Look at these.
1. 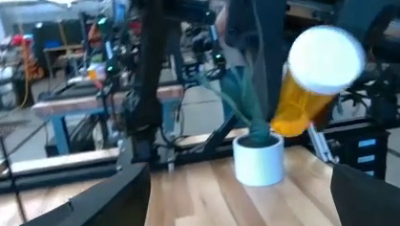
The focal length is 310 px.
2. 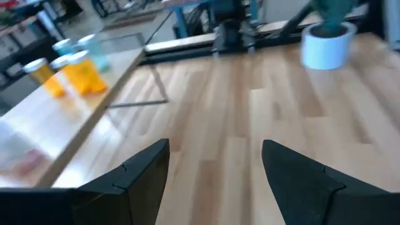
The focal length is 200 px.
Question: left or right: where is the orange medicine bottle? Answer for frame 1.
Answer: right

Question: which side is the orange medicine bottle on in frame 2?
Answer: left

